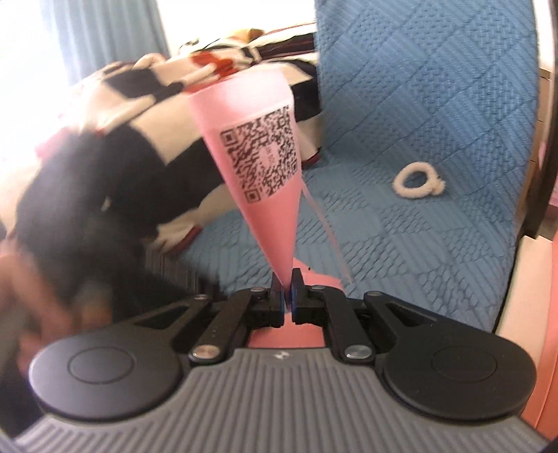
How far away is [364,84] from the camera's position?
33.6 centimetres

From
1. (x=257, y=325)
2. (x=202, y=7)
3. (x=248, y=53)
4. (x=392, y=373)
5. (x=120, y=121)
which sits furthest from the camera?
(x=202, y=7)

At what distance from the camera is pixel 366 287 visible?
228mm

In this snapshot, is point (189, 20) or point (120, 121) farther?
point (189, 20)

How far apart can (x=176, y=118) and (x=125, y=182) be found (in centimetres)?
11.3

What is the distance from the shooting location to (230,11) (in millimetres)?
1500

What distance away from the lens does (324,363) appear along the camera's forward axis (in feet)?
0.17

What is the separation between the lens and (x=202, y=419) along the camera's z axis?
0.116 feet

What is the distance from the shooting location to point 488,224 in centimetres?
24.7

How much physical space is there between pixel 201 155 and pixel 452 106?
1.131 ft

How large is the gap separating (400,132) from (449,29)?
181 mm

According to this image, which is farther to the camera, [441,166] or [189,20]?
[189,20]

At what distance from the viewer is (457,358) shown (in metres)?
0.05

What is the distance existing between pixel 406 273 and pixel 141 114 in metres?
0.40

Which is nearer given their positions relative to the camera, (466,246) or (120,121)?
(466,246)

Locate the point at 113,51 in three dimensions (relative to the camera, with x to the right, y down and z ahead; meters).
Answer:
(-1.614, -1.589, 1.671)

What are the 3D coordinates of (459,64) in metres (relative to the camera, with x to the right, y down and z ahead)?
(0.228, -0.197, 0.229)

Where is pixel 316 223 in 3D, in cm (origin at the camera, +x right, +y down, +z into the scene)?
(4.1, 0.8, 31.5)

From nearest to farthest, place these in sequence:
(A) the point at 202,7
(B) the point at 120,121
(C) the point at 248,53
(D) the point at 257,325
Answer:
(D) the point at 257,325
(B) the point at 120,121
(C) the point at 248,53
(A) the point at 202,7

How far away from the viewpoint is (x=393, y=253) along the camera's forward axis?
254mm

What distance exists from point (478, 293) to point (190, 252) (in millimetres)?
326

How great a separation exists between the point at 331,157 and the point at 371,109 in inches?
4.56

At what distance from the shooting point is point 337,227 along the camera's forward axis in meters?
0.30
